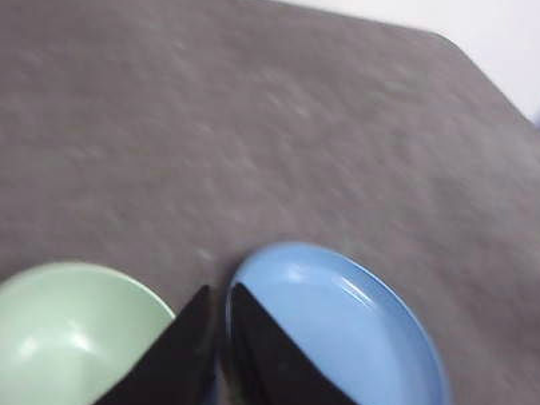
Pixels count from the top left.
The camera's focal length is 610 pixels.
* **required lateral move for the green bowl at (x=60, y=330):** Left.
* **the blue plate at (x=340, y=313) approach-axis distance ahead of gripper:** 35 centimetres.
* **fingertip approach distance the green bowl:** 23 centimetres.
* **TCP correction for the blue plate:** Right by 10 centimetres and down by 25 centimetres.
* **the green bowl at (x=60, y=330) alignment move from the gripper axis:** Left by 11 centimetres and down by 17 centimetres.
